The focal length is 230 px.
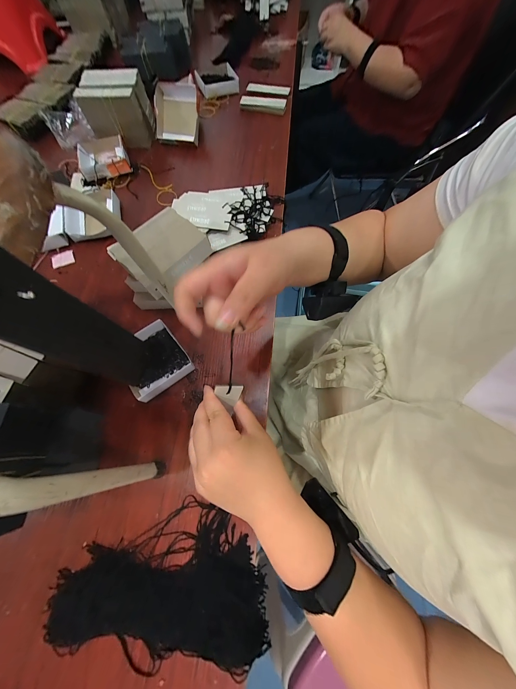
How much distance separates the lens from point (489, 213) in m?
0.157

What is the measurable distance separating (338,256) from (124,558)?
1.549 ft

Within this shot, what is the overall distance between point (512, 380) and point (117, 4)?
161.5 centimetres

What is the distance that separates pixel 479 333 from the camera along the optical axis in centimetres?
14.9

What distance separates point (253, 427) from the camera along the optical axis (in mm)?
237

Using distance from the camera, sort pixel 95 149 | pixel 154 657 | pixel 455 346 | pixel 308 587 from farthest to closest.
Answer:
1. pixel 95 149
2. pixel 154 657
3. pixel 308 587
4. pixel 455 346

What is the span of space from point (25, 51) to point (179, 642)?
1573mm

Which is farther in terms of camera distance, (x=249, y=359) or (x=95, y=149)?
(x=95, y=149)

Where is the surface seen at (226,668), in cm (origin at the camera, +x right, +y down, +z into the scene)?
(-3.7, 37.6, 26.4)

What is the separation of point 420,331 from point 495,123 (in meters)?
1.191

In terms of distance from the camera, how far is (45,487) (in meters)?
0.157

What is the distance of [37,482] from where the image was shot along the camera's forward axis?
154mm

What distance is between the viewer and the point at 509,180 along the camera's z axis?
154mm

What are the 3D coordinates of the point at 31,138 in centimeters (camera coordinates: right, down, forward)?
(-63.5, -57.6, 64.0)

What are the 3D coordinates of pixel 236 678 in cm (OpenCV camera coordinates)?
(-2.4, 38.0, 25.9)

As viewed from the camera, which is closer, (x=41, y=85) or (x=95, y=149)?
(x=95, y=149)

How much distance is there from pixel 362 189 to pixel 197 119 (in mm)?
929

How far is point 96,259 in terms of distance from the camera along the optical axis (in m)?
0.477

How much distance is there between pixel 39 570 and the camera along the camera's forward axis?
0.992 ft

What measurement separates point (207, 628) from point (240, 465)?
0.251 meters

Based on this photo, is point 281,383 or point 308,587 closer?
point 308,587

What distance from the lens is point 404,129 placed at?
833 millimetres

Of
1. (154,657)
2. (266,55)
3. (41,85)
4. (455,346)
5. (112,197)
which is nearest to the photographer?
(455,346)
